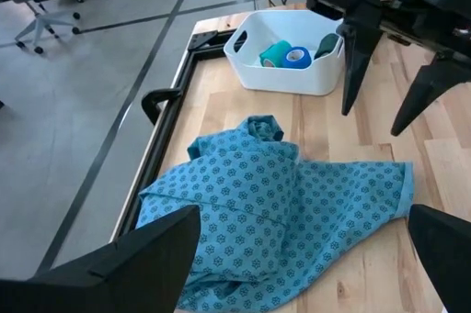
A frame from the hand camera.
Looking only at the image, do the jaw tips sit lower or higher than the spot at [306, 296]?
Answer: Higher
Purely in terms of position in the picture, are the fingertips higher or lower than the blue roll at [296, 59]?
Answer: Lower
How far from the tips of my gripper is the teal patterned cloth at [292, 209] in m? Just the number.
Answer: 0.250
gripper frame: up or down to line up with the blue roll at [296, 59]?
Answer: up
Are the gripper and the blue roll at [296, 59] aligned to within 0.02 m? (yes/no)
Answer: No
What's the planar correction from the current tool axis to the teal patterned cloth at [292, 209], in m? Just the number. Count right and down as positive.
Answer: (0.004, 0.119)
